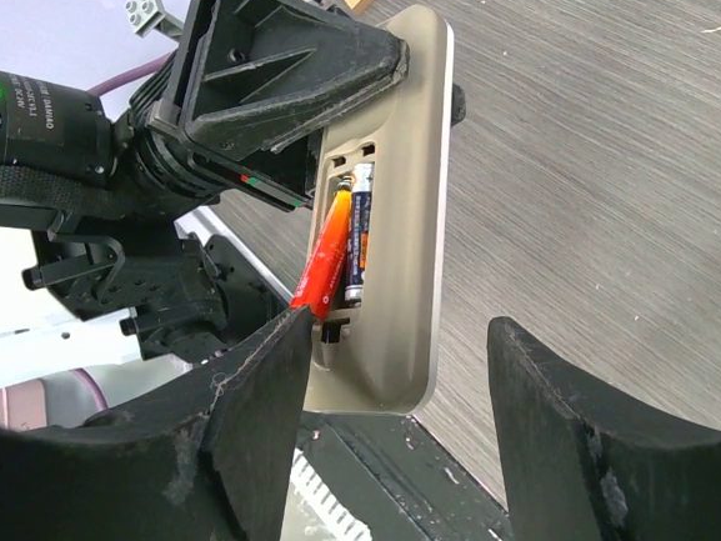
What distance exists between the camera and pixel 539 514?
3.49 inches

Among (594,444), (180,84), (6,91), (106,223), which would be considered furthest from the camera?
(106,223)

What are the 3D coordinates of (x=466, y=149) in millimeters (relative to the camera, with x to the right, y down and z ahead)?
(91, -103, 451)

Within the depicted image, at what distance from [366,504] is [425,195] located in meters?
0.375

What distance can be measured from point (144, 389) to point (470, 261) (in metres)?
0.404

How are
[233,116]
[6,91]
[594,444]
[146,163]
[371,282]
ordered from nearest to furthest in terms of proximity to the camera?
1. [594,444]
2. [371,282]
3. [233,116]
4. [6,91]
5. [146,163]

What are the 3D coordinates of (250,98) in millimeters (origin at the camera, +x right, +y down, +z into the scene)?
(-40, -63, 200)

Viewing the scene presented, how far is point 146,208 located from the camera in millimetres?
293

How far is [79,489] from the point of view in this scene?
0.052 m

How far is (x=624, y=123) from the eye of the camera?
38.5 cm

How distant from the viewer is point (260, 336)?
123mm

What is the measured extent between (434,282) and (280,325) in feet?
0.145

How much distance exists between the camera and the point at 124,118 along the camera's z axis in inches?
10.46

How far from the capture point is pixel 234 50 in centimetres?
20.5

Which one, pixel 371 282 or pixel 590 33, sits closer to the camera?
pixel 371 282

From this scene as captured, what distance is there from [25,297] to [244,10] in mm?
207

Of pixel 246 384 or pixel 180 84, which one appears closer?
pixel 246 384

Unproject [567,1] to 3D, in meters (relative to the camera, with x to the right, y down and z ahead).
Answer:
(0.168, -0.217, 0.418)

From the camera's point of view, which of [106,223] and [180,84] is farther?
[106,223]

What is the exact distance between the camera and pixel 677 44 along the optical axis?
371mm

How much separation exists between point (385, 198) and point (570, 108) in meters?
0.313

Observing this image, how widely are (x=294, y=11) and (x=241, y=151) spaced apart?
0.174 feet

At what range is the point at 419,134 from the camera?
158mm
